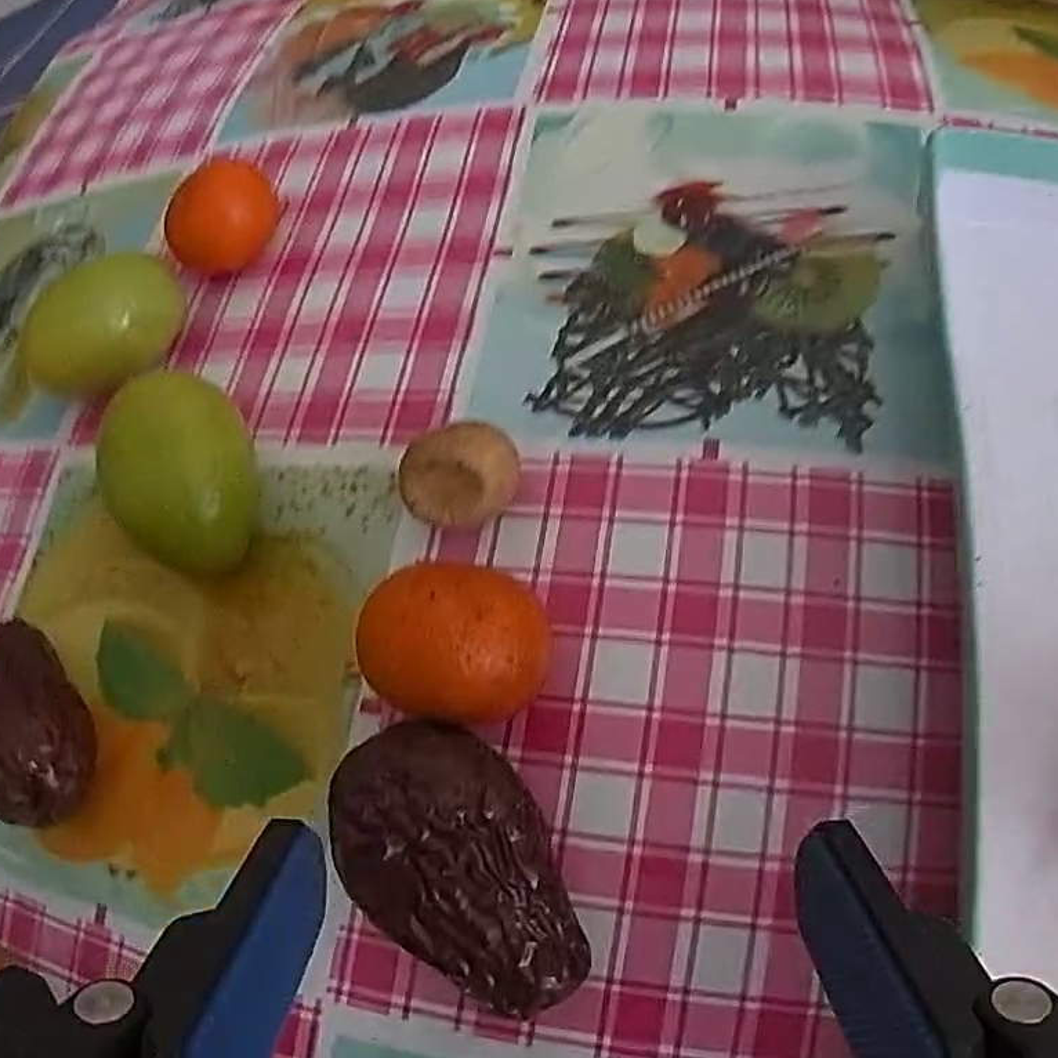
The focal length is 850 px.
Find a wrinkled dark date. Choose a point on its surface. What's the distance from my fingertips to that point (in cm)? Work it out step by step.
Where the fingertips would meet: pixel (559, 848), depth ~ 12.9 cm
Wrinkled dark date: pixel (437, 828), depth ~ 13.1 cm
Ahead = object depth - fingertip depth = 13.1 - 12.9 = 0.2 cm
Right of the fingertips ~ -1.9 cm
Down from the fingertips ~ -0.3 cm
Total distance = sqrt(ahead**2 + right**2 + down**2) = sqrt(0.2**2 + (-1.9)**2 + (-0.3)**2) = 1.9 cm
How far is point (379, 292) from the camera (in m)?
0.21
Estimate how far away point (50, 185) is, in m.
0.27
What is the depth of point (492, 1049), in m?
0.14
